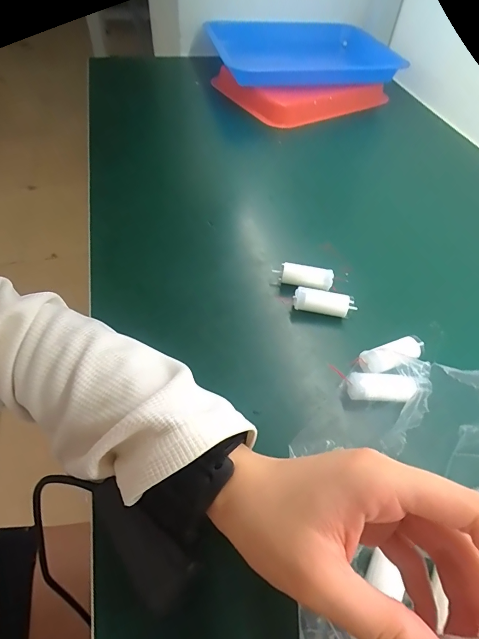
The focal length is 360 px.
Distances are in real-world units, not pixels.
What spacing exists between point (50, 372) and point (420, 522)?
0.705 ft

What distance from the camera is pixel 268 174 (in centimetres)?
90.1

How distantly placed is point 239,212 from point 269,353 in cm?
84.5

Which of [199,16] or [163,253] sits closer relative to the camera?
[199,16]

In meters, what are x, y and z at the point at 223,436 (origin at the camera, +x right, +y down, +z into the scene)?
(-0.008, 0.059, 0.183)

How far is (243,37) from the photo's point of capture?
745mm

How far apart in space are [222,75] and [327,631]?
0.772m

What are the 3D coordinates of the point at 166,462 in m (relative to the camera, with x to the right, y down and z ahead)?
(-0.035, 0.069, 0.173)

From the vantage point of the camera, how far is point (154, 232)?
125.8 centimetres

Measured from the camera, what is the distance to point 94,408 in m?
0.210

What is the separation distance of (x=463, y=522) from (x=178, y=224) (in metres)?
1.212

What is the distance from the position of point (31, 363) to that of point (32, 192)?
1525 mm

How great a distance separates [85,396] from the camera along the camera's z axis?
8.37 inches

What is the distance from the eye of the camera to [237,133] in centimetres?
73.7

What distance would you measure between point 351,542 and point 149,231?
4.031 ft

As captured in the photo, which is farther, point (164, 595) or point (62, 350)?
point (62, 350)

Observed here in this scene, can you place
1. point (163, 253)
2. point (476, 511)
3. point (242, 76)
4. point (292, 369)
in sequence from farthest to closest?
1. point (163, 253)
2. point (242, 76)
3. point (292, 369)
4. point (476, 511)

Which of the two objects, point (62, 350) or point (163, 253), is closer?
point (62, 350)

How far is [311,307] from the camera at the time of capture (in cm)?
33.5

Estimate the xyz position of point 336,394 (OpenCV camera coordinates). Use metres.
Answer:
(0.081, 0.063, 0.302)

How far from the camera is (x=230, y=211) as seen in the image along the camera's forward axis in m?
1.128

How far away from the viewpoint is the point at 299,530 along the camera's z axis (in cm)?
14.7

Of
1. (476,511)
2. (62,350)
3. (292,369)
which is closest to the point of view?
(476,511)
